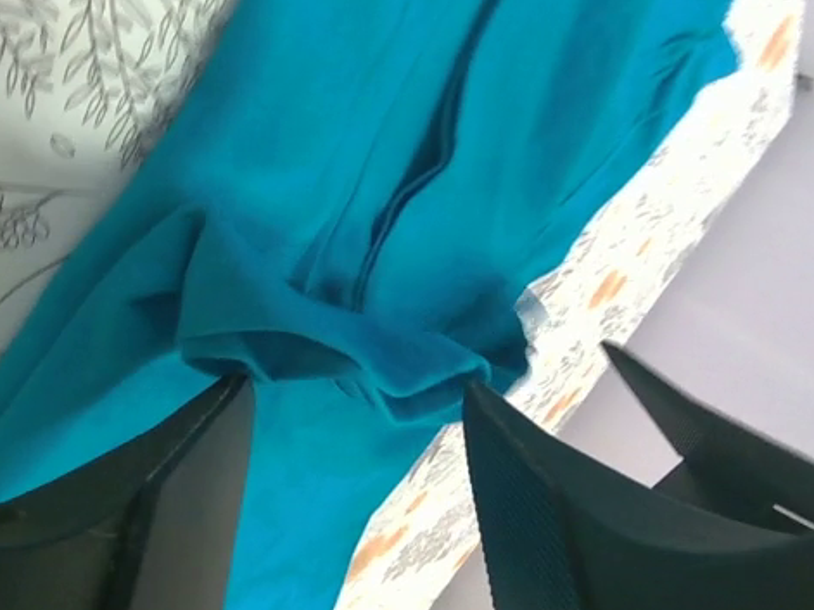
How far apart are the fingertips and the teal cloth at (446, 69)? Answer: 9.9 centimeters
